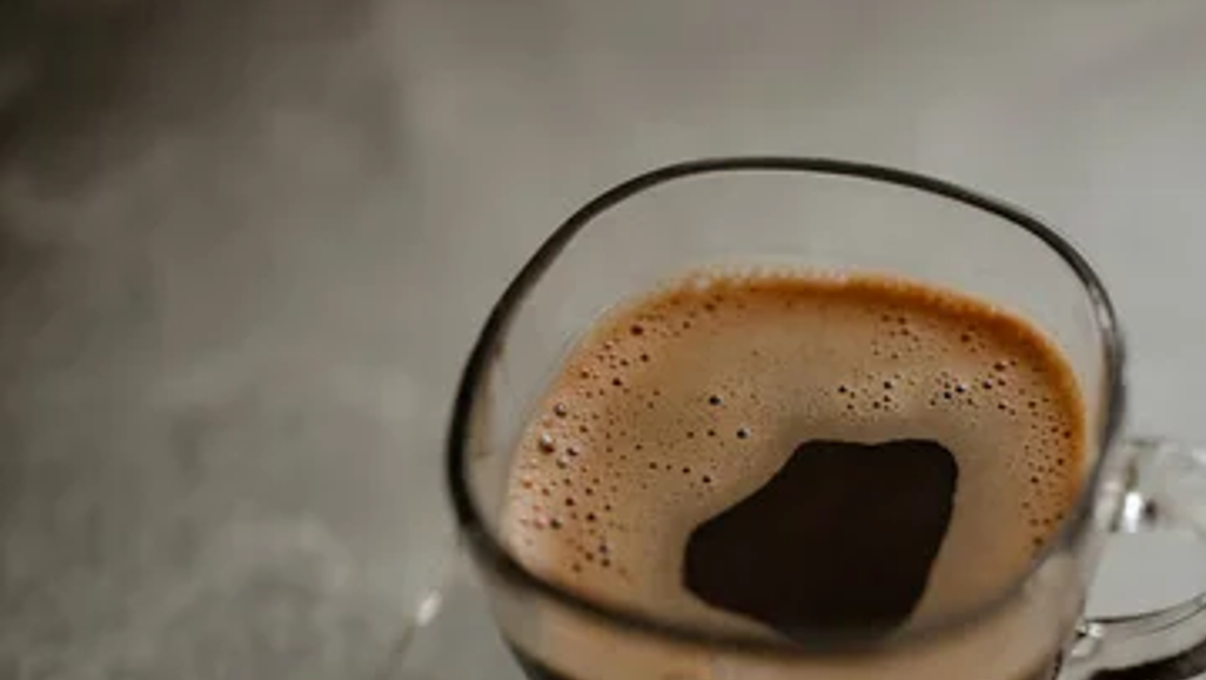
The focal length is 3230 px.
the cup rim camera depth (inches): 14.0
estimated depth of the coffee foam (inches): 15.7
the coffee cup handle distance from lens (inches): 15.9
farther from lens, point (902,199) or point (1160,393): point (1160,393)
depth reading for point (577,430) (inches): 15.7
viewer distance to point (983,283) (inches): 16.2
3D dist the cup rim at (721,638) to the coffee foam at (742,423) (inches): 2.0
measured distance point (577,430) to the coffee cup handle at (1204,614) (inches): 3.2
